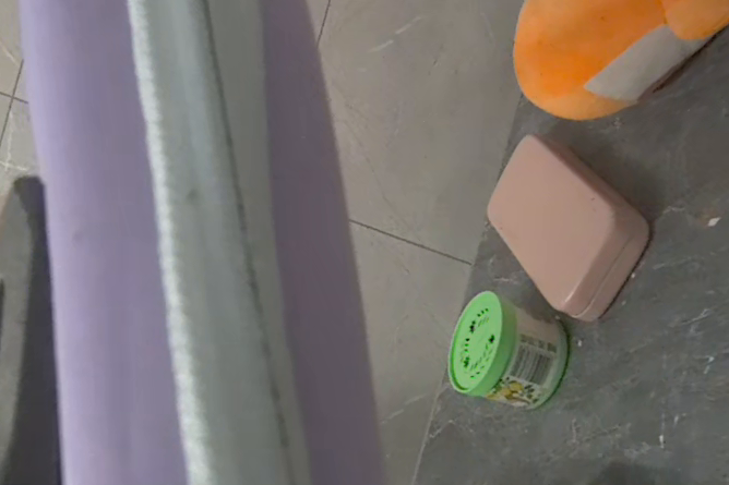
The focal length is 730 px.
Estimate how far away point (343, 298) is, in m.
0.074
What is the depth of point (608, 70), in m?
0.420
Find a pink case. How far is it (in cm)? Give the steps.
Pixel: (575, 233)
Opposite edges: (525, 270), (600, 181)
Apparent size = sqrt((600 - 525)**2 + (270 - 181)**2) = 116 px
Physical size ~ 7.2 cm
Distance from the camera = focal length * physical size / apparent size = 730 * 7.2 / 116 = 45.3 cm
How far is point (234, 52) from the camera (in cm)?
7.4
